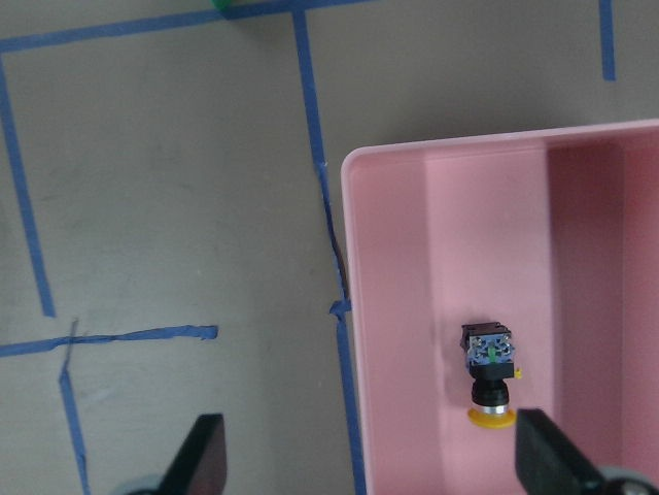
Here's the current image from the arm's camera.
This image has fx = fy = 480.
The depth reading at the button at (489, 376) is 36.6 cm.
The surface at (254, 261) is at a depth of 38.6 cm.
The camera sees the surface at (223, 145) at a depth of 37.3 cm.
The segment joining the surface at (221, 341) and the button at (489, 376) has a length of 21.5 cm.
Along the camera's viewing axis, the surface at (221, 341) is 39.7 cm out.
